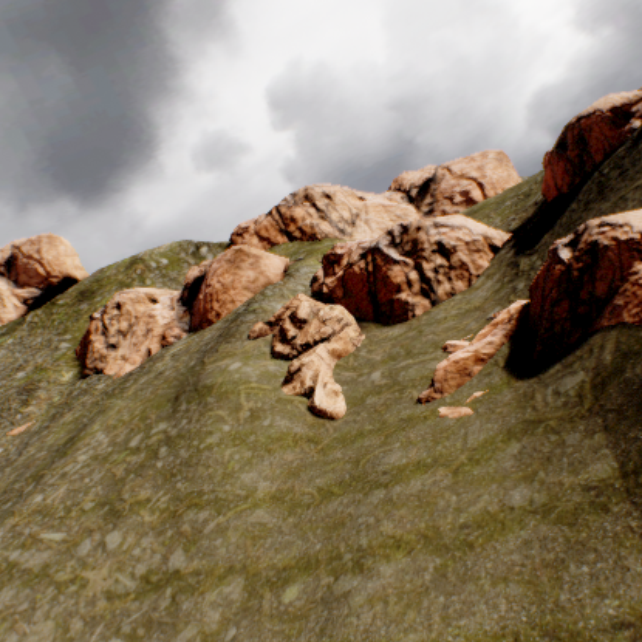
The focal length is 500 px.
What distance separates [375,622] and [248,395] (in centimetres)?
1500

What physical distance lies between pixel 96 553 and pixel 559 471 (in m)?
17.1

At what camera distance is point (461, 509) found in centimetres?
1230

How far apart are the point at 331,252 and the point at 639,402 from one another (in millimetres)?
26688

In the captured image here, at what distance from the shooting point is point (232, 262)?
132 ft

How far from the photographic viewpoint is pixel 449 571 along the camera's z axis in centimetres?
1074

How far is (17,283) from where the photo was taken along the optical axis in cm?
7535

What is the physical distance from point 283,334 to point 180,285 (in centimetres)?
3783

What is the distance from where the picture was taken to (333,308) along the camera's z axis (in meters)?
29.1

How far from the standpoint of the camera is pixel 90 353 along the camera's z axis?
1805 inches

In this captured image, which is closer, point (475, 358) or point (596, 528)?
point (596, 528)

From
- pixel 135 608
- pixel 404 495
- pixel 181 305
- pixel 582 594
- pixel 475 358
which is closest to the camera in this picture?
pixel 582 594

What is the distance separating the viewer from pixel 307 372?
81.0ft

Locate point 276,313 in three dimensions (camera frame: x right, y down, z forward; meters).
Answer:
(-2.73, -0.45, 31.01)

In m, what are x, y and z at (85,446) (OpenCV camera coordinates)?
(-13.30, 7.16, 28.67)

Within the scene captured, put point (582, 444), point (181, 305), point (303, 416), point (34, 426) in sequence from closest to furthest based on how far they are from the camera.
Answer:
point (582, 444), point (303, 416), point (34, 426), point (181, 305)

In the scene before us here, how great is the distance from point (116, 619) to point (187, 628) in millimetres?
3505

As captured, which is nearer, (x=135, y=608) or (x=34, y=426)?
(x=135, y=608)

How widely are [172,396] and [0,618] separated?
1229 cm

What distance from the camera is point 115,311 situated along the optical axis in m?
48.1

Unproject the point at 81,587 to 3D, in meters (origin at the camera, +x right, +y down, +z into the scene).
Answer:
(-8.53, 9.52, 17.84)

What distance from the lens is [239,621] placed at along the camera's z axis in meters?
13.2

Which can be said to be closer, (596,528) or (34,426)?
(596,528)
